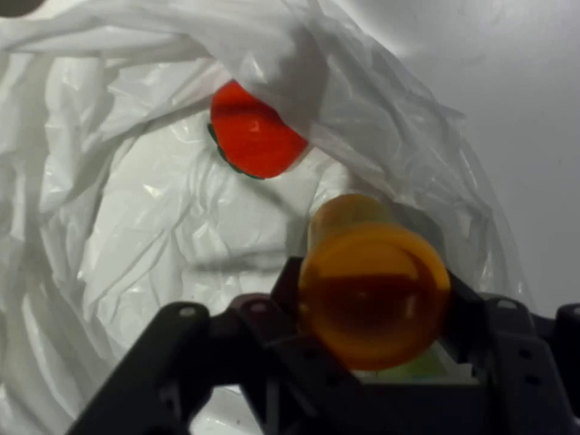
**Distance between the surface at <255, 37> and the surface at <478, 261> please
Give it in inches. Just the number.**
5.0

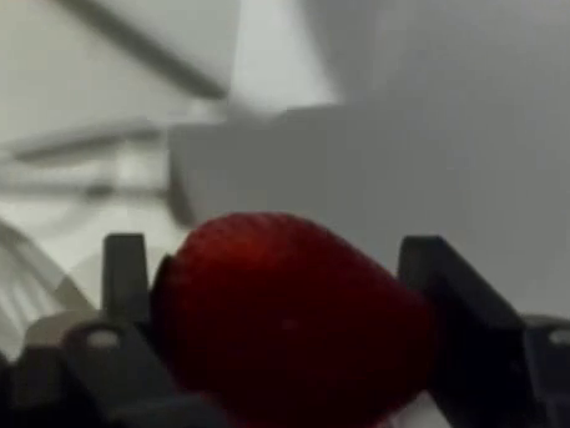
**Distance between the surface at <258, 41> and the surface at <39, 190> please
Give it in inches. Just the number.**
3.0

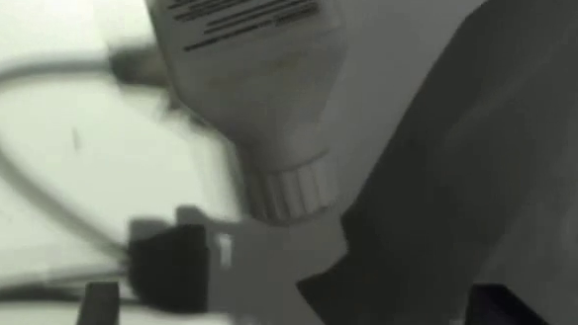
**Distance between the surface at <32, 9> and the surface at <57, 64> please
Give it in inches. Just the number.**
0.8

